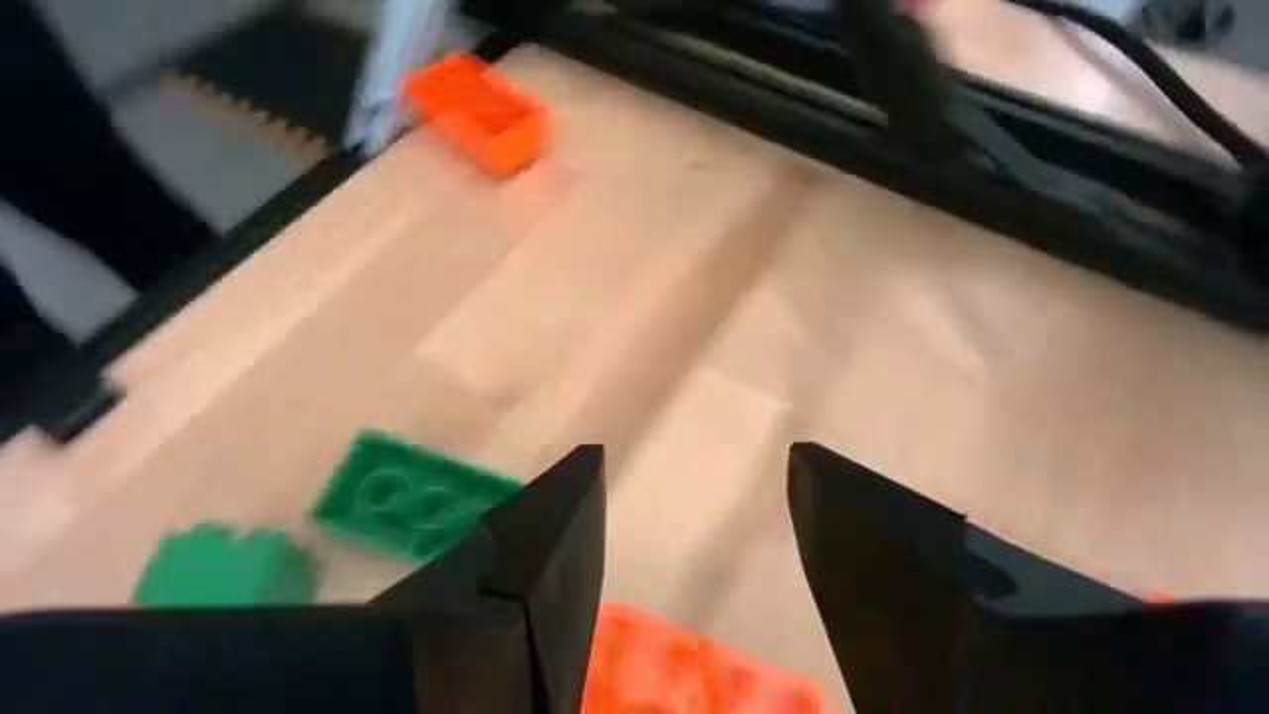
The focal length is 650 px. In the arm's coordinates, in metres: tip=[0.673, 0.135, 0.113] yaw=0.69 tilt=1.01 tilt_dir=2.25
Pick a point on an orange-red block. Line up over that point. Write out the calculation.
Orange-red block: pixel (683, 665)
Spot straight below the gripper: (672, 618)
Offset right in the image ≈ 0.003 m
Offset up in the image ≈ -0.013 m
Image right, in the arm's axes = (cos(yaw), sin(yaw)) = (cos(0.69), sin(0.69)) = (0.771, 0.637)
Image up, in the arm's axes = (-sin(yaw), cos(yaw)) = (-0.637, 0.771)
Move = offset right · image right + offset up · image up = 0.003 · (0.771, 0.637) + (-0.013) · (-0.637, 0.771) = (0.011, -0.008) m
Goal = tip + move = (0.673, 0.135) + (0.011, -0.008) = (0.684, 0.127) m
Distance to move = √(0.011² + (-0.008)²) = 0.014 m
Lined up before moving (within 0.02 m)? 0.014 < 0.02, so yes
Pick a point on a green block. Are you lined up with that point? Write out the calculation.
Green block: pixel (413, 494)
Spot straight below the gripper: (672, 618)
Offset right in the image ≈ -0.076 m
Offset up in the image ≈ 0.032 m
Image right, in the arm's axes = (cos(yaw), sin(yaw)) = (cos(0.69), sin(0.69)) = (0.771, 0.637)
Image up, in the arm's axes = (-sin(yaw), cos(yaw)) = (-0.637, 0.771)
Move = offset right · image right + offset up · image up = -0.076 · (0.771, 0.637) + 0.032 · (-0.637, 0.771) = (-0.079, -0.024) m
Goal = tip + move = (0.673, 0.135) + (-0.079, -0.024) = (0.594, 0.111) m
Distance to move = √((-0.079)² + (-0.024)²) = 0.083 m
Lined up (within 0.02 m)? 0.083 ≥ 0.02, so no
